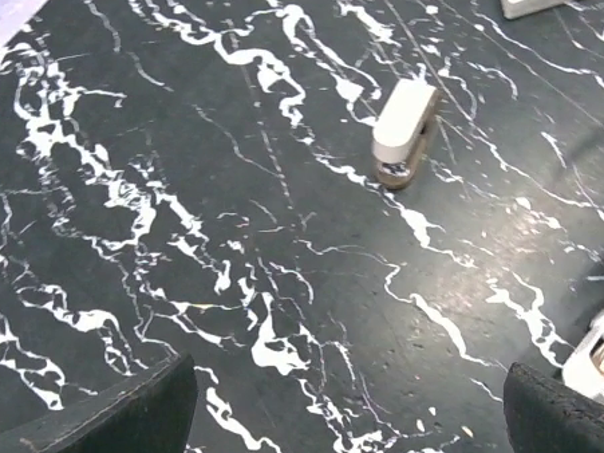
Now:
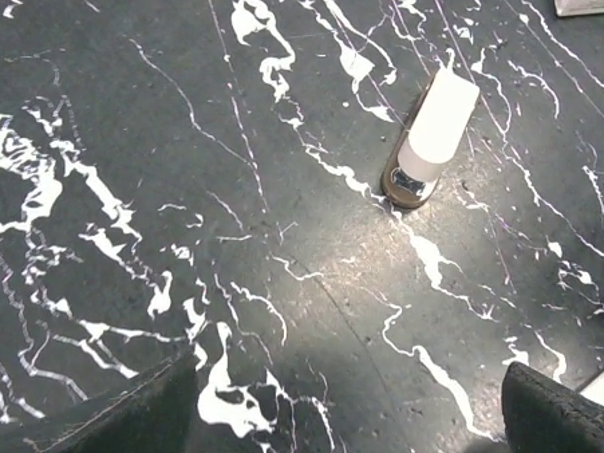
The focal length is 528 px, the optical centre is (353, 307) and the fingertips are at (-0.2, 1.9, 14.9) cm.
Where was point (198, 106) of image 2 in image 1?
[240, 141]
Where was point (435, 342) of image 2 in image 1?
[429, 289]
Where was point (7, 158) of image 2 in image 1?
[121, 198]
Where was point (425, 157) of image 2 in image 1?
[386, 144]
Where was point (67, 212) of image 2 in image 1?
[160, 228]
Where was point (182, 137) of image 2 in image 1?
[230, 165]
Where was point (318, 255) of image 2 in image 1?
[331, 234]
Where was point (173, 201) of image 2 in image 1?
[227, 210]
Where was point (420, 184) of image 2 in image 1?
[397, 167]
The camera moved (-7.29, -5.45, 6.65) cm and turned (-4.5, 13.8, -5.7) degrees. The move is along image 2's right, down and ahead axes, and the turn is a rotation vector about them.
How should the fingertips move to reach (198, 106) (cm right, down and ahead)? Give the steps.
In image 1: (240, 141)
Lens distortion: small
Corrected for the turn = (240, 141) rotated by (4.5, -13.8, 5.7) degrees = (113, 59)
Parallax in x = 113 - 198 = -85 px
Pixels from centre = 113 - 353 = -240 px
Depth = (focal length · move right - pixels from centre · move ahead) / parallax = (528 · (-7.29) - (-240) · 6.65) / (-85) = (-3849.12 - (-1596)) / (-85) = -2253.12 / (-85) = 26.5 cm
Right of the camera = (x - centre x) · depth / focal length = (198 - 353) · 26.5 / 528 = -7.8 cm
Down from the camera = (y - centre y) · depth / focal length = (106 - 307) · 26.5 / 528 = -10.1 cm
Offset = (right, down, depth) - fingertips = (-7.8, -10.1, 26.5) - (-0.2, 1.9, 14.9) = (-7.6, -12.0, 11.6) cm
Between the fingers? no
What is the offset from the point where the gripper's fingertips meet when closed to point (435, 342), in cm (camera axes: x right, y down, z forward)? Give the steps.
In image 1: (429, 289)
Lens distortion: small
Corrected for the turn = (429, 289) rotated by (4.5, -13.8, 5.7) degrees = (305, 249)
Parallax in x = 305 - 435 = -130 px
Pixels from centre = 305 - 353 = -48 px
Depth = (focal length · move right - pixels from centre · move ahead) / parallax = (528 · (-7.29) - (-48) · 6.65) / (-130) = (-3849.12 - (-319.2)) / (-130) = -3529.92 / (-130) = 27.2 cm
Right of the camera = (x - centre x) · depth / focal length = (435 - 353) · 27.2 / 528 = 4.2 cm
Down from the camera = (y - centre y) · depth / focal length = (342 - 307) · 27.2 / 528 = 1.8 cm
Offset = (right, down, depth) - fingertips = (4.2, 1.8, 27.2) - (-0.2, 1.9, 14.9) = (4.4, -0.1, 12.3) cm
Between the fingers? no
